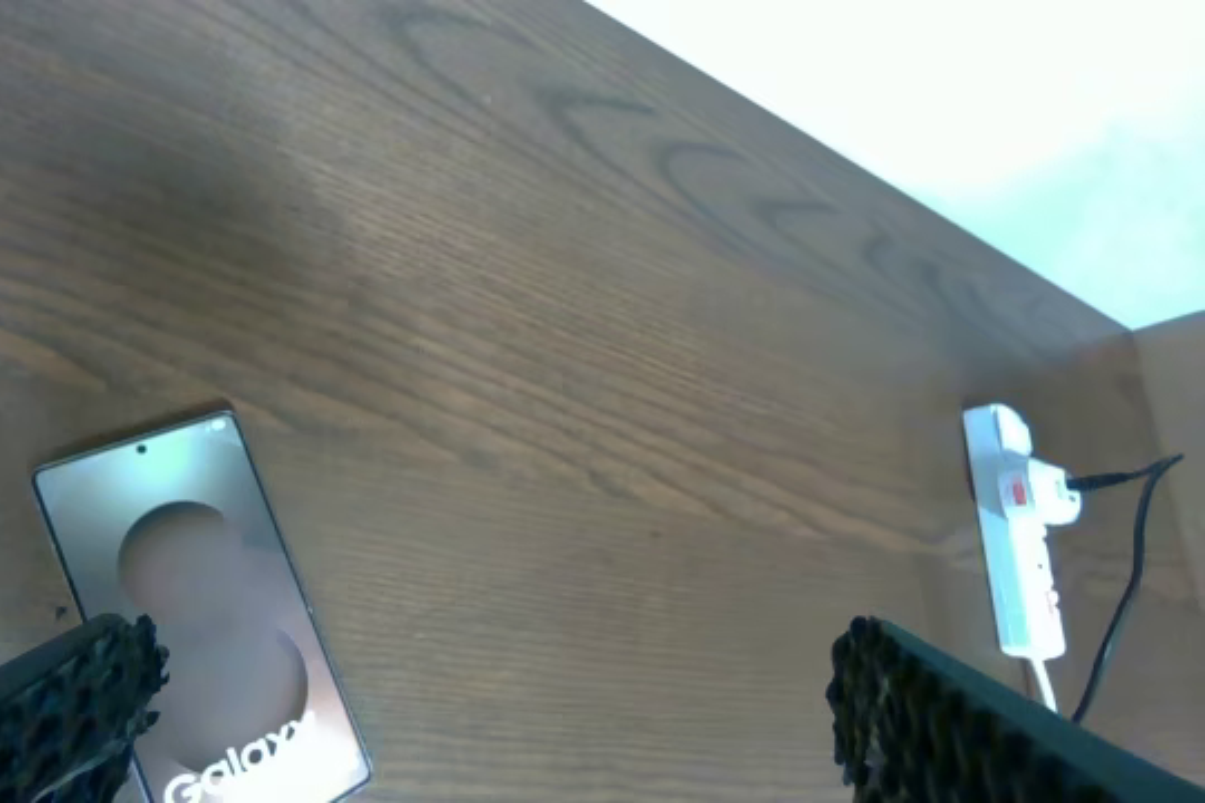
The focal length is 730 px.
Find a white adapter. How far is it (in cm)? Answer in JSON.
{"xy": [1029, 500], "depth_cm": 56.0}
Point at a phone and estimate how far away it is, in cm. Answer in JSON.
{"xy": [170, 547], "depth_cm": 27.9}
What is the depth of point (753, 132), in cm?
57.9
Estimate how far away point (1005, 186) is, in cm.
67.2
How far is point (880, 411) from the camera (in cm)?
57.3
